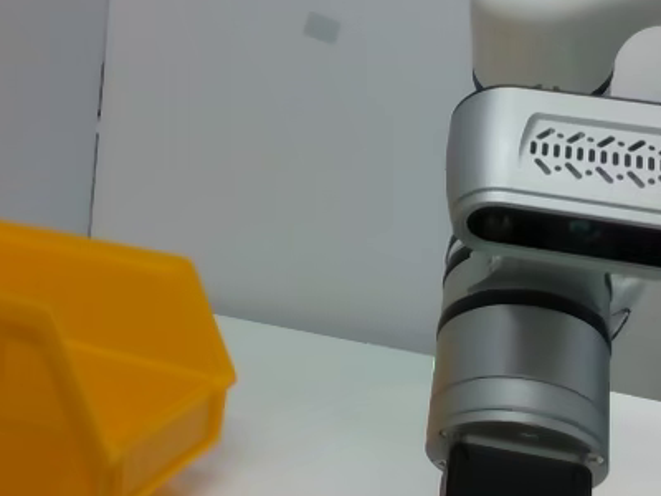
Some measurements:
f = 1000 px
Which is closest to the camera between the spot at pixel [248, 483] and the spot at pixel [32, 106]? The spot at pixel [248, 483].
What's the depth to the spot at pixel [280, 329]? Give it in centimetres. 90.0 cm.
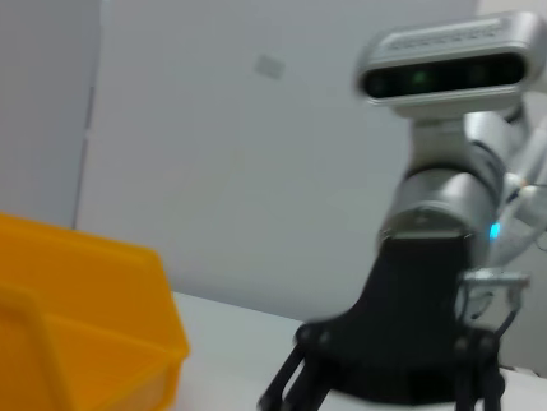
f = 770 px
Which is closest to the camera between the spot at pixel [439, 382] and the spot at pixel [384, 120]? The spot at pixel [439, 382].
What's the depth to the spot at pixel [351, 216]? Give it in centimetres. 86.3 cm.
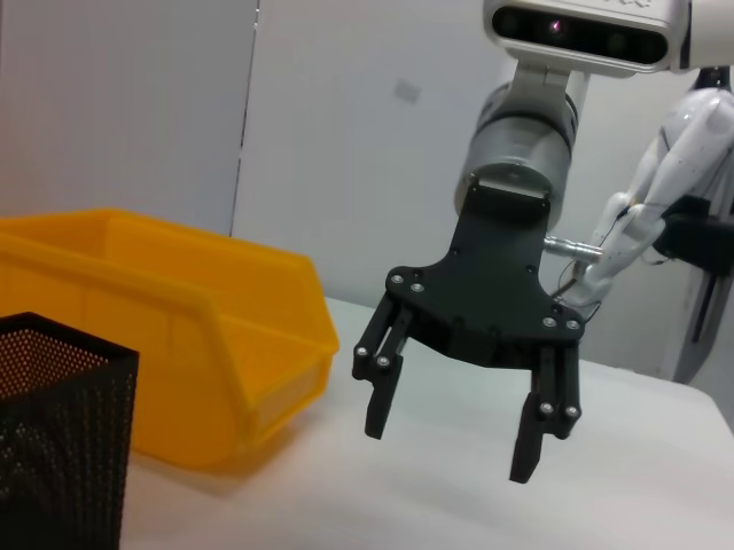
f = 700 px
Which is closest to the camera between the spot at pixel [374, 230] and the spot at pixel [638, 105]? The spot at pixel [374, 230].
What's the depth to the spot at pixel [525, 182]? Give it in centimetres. 35.6 cm.
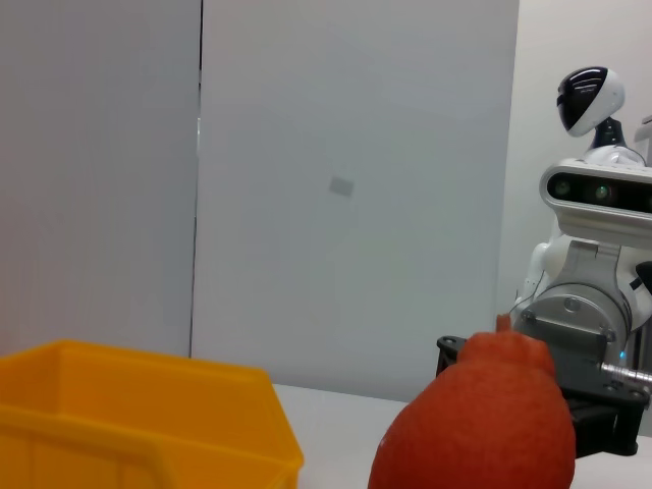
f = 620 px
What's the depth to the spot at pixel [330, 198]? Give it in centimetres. 81.7 cm.
